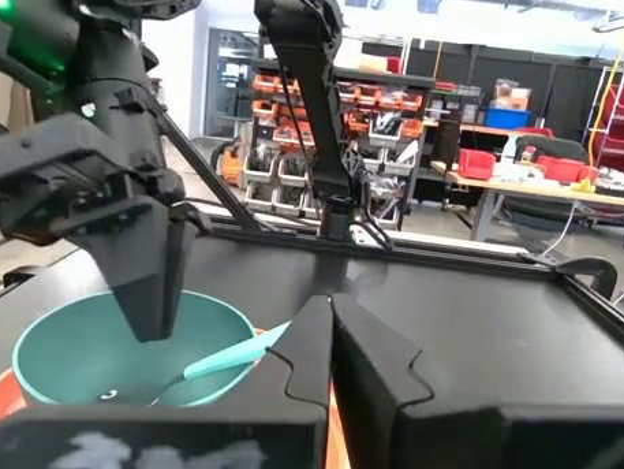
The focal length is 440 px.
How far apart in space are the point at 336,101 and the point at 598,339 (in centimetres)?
42.6

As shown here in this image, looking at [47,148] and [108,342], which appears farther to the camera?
[108,342]

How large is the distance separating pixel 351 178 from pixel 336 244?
0.333 feet

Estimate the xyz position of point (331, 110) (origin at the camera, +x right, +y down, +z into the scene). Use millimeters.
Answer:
(24, -163, 585)

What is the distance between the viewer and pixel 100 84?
9.46 inches

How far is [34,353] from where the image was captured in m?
0.24

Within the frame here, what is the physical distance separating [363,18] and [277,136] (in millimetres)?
2390

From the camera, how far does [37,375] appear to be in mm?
231

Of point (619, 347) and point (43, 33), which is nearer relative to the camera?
point (43, 33)

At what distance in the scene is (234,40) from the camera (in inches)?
169.90

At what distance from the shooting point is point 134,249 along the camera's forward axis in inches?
8.90

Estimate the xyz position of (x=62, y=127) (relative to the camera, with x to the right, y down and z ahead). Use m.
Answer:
(-0.106, -0.045, 0.181)

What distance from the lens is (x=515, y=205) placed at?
2.64 meters

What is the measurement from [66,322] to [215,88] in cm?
447.2

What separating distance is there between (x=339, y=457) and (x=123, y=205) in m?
0.20

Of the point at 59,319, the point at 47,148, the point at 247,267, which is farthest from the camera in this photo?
the point at 247,267

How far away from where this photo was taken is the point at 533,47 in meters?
3.81

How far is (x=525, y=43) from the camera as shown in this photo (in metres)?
3.80

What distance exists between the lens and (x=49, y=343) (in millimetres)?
256

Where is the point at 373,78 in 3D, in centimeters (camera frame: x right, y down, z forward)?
(24.5, -63.2, 181.8)

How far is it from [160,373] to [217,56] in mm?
4500

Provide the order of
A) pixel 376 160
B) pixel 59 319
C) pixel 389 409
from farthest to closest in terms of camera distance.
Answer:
1. pixel 376 160
2. pixel 59 319
3. pixel 389 409

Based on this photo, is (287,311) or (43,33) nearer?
(43,33)
